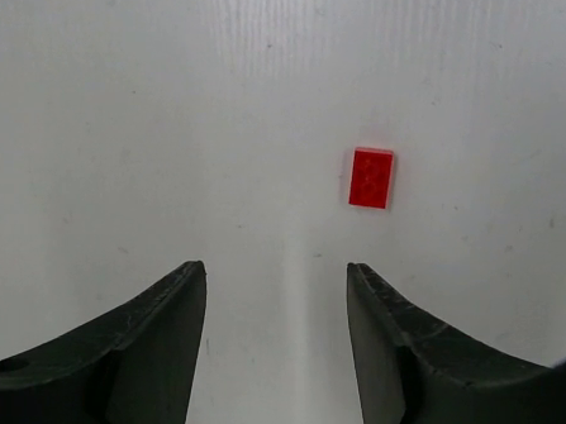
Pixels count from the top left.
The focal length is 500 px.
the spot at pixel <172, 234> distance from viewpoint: 10 inches
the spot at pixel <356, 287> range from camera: 5 inches
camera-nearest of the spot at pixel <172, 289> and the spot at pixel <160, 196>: the spot at pixel <172, 289>
